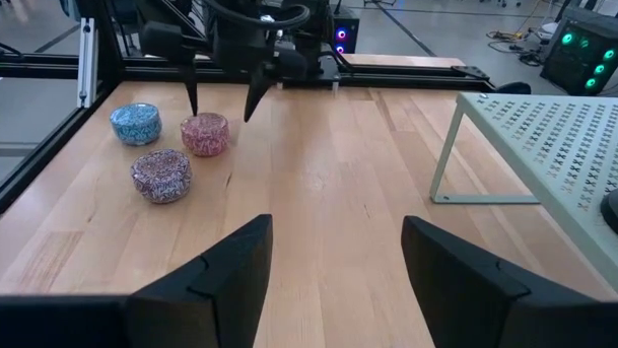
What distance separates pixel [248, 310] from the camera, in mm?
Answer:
Estimated at 79 mm.
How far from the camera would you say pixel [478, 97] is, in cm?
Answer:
Estimated at 32.7 cm.
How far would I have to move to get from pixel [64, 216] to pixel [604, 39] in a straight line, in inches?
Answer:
Roughly 139.1 in in a straight line.
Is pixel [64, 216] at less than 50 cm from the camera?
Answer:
Yep
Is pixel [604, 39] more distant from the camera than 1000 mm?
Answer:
Yep
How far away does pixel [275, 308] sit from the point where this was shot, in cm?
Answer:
The camera is 28.5 cm from pixel [275, 308].
